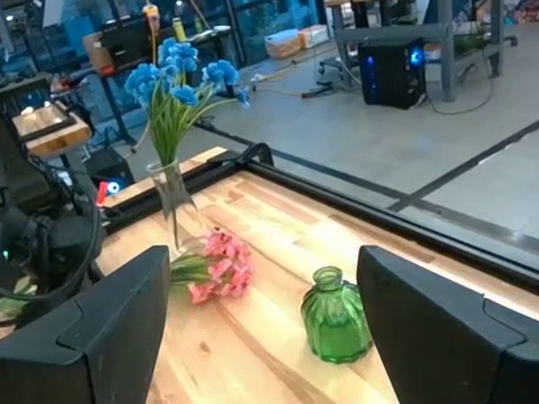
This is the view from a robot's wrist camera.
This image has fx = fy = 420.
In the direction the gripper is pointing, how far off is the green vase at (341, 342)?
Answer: 20.5 cm
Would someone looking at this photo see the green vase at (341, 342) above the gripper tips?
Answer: no
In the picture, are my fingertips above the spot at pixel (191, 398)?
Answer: yes
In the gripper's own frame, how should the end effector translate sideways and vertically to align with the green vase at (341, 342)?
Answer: 8.4 cm right, 19.6 cm down
